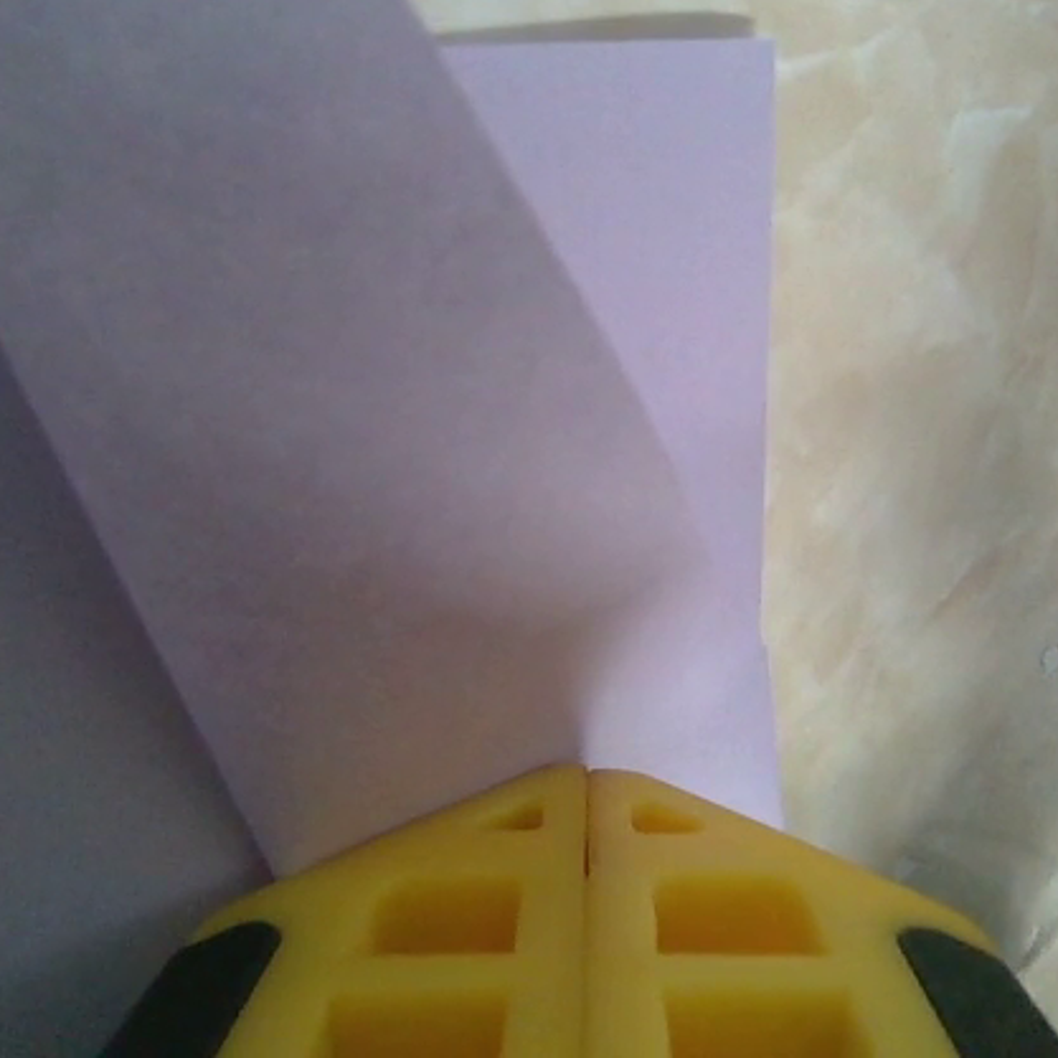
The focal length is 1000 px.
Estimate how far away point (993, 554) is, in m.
0.15
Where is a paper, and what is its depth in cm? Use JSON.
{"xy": [366, 460], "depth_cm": 7.1}
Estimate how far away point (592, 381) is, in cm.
8.5
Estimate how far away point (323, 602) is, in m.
0.07
